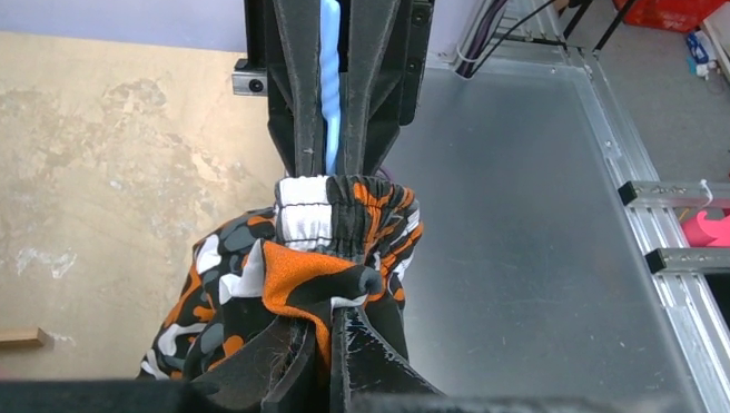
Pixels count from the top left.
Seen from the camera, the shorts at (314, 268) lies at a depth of 121 mm.
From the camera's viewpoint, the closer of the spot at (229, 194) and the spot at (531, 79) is the spot at (229, 194).
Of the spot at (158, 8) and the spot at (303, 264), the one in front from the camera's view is the spot at (303, 264).
